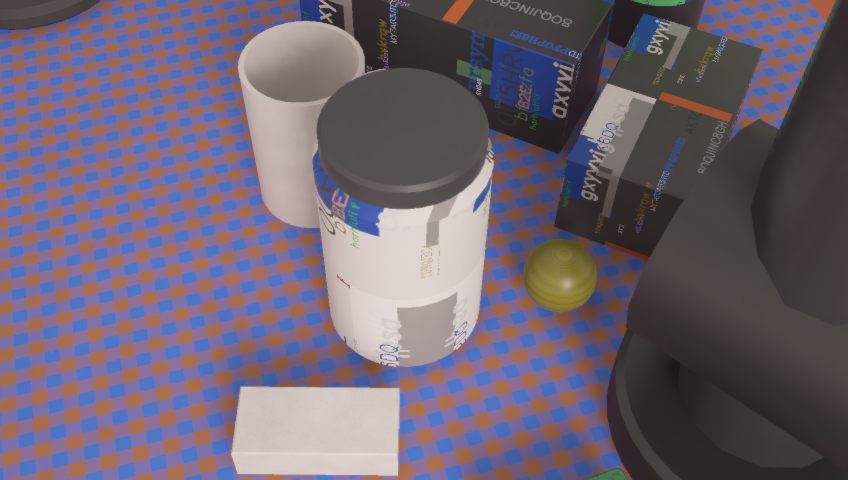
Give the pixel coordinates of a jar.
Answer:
[403,212]

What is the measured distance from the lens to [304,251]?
0.562m

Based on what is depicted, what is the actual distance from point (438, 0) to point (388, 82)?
0.538 ft

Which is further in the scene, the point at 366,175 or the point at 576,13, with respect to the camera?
the point at 576,13

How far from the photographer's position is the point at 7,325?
52.9 cm

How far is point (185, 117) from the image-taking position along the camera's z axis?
0.627m

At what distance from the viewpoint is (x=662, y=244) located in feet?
1.267

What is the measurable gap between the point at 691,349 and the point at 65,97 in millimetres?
442

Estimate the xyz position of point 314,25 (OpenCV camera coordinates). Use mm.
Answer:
(-60, -118, 533)

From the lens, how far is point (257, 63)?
53.4 cm

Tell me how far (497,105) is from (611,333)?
163 millimetres

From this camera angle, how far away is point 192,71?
65.4cm

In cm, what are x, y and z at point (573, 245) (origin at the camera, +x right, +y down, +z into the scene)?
(8.0, 0.3, 51.9)

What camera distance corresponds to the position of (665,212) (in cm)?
52.3

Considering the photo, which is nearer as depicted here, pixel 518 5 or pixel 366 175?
pixel 366 175

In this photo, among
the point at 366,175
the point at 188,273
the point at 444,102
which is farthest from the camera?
the point at 188,273

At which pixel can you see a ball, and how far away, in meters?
(560, 275), 0.509 meters

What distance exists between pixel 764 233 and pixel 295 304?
269 millimetres

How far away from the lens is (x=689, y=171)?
52.1 cm
